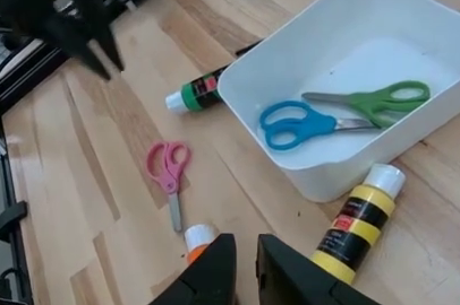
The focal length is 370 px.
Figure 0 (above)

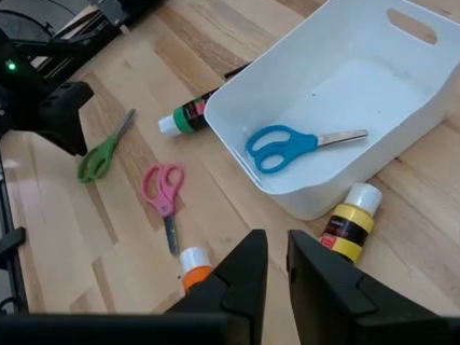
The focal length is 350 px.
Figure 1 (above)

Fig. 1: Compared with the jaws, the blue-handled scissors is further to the right in the image.
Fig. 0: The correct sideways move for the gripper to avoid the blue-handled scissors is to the left.
